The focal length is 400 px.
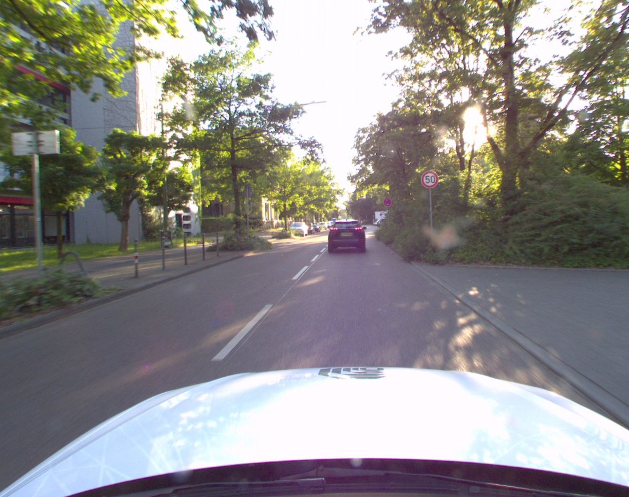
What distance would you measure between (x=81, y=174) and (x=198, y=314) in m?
14.7

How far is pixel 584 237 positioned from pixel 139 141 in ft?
69.5

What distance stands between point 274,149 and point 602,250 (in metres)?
17.6

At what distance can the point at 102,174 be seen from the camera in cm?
1867

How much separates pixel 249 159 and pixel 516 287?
1916cm

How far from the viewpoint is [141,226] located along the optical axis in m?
30.0

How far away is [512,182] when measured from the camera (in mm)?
13275

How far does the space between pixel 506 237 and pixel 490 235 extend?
89 centimetres

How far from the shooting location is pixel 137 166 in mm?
23662

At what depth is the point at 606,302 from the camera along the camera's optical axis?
6.15 m

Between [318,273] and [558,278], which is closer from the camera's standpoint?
[558,278]

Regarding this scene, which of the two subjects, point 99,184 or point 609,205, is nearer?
point 609,205

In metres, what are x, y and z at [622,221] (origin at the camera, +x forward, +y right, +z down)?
(9.13, 7.50, -0.65)

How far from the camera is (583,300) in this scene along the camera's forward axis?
20.9 ft

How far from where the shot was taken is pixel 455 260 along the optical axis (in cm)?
1224

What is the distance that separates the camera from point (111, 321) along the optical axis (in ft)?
22.5

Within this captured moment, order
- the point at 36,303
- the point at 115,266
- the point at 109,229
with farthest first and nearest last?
the point at 109,229 > the point at 115,266 > the point at 36,303

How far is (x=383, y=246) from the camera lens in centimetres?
2270

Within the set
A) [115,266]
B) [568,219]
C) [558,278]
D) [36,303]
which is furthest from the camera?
[115,266]

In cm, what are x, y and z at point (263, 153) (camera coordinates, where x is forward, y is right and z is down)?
(2187, -273, -522)

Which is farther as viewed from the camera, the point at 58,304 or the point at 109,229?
the point at 109,229

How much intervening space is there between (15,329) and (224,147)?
16.9m

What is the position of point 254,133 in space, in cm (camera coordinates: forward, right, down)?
(2349, -345, -676)
